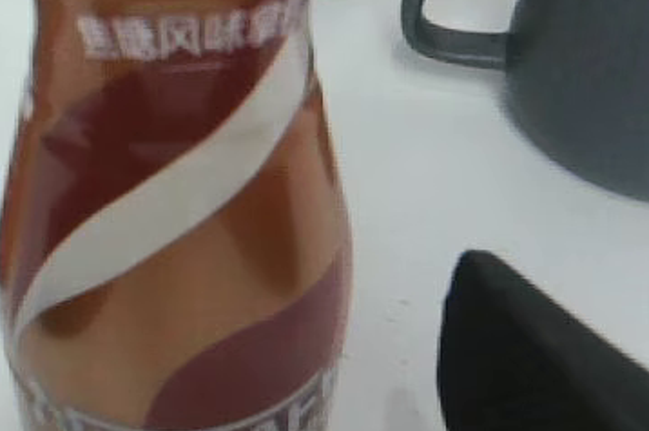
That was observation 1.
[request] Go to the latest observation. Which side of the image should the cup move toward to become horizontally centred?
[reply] left
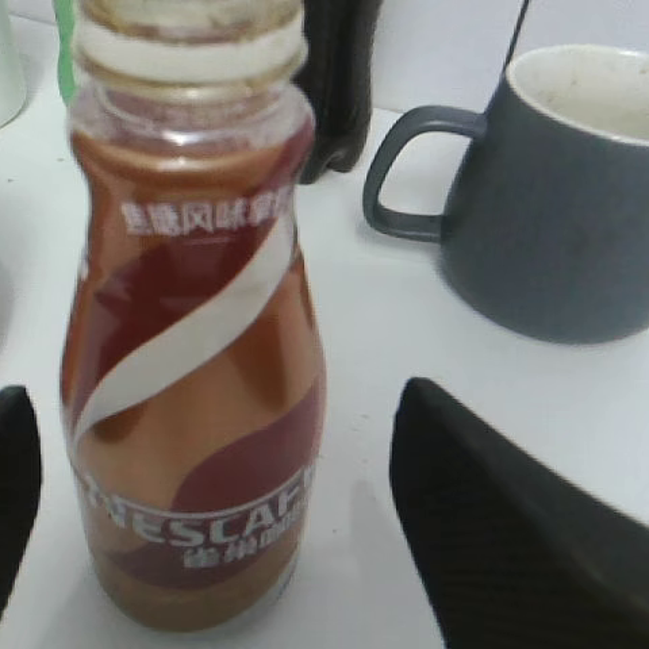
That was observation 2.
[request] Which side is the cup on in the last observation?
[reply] right
